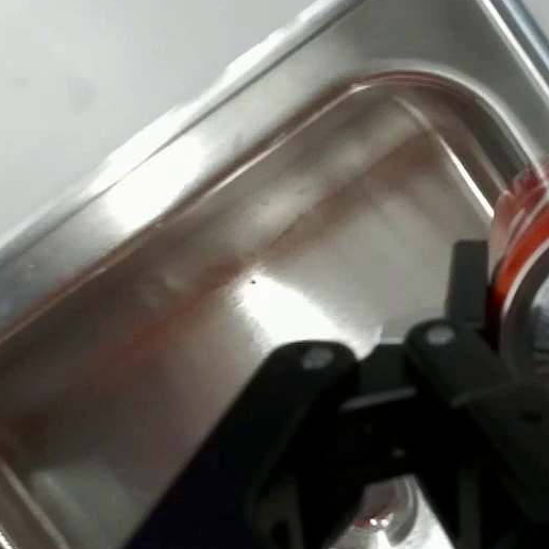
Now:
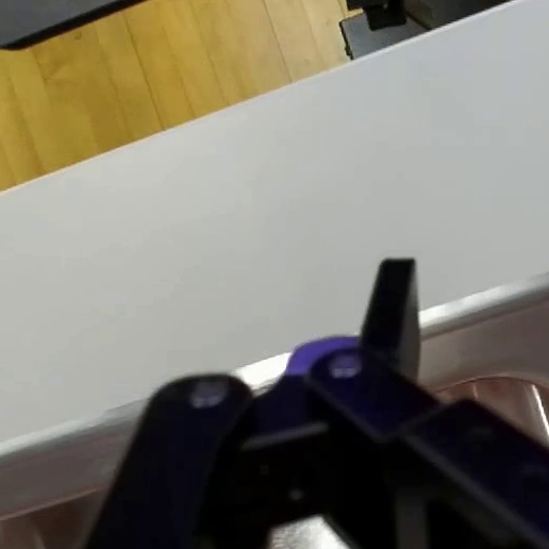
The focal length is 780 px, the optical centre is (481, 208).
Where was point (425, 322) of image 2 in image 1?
[275, 48]
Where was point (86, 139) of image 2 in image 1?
hidden
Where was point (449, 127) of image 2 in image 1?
out of view
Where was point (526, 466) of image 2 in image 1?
on the gripper
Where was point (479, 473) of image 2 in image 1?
on the gripper
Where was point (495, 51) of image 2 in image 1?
out of view
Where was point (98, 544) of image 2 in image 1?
on the gripper
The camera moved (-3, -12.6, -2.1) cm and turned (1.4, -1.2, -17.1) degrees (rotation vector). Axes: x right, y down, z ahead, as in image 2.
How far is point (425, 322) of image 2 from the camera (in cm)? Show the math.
Match in image 1: (275, 48)
Lens distortion: small
Without the rotation = (275, 48) rotated by (-1.4, 1.2, 17.1) degrees = (346, 18)
Shift in y = 18 - 322 = -304 px
Pixels from centre = 18 - 208 = -190 px
Depth = (focal length · move down - pixels from centre · move ahead) / shift = (780 · (-12.6) - (-190) · (-2.1)) / (-304) = (-9828 - 399) / (-304) = -10227 / (-304) = 33.6 cm
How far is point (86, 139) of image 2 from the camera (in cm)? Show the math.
Match in image 1: hidden, so can't triangulate
Estimated depth ≈ 119.0 cm
